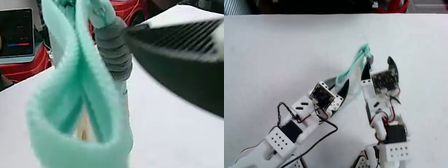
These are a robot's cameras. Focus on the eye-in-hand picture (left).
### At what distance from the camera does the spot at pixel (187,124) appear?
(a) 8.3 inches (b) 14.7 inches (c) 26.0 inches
b

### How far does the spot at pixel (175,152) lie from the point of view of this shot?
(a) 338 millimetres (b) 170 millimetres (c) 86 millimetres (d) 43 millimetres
a

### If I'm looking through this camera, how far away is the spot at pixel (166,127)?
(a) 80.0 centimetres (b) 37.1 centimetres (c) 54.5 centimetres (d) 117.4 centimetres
b

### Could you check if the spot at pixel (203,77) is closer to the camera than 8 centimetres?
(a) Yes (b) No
b

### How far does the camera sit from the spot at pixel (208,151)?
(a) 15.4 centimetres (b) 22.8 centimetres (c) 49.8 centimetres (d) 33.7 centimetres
d

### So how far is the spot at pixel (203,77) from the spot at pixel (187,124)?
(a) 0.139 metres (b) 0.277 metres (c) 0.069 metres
b

